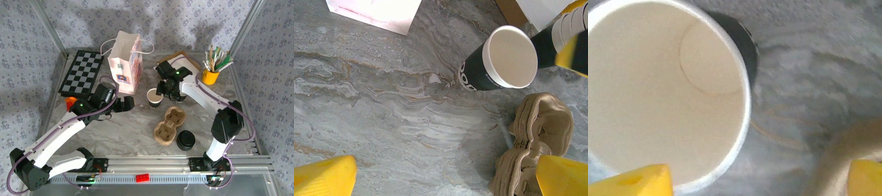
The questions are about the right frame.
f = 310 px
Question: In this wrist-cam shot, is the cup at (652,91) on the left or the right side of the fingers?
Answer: I'd say left.

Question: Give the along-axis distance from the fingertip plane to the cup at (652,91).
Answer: About 9.4 centimeters along the axis.

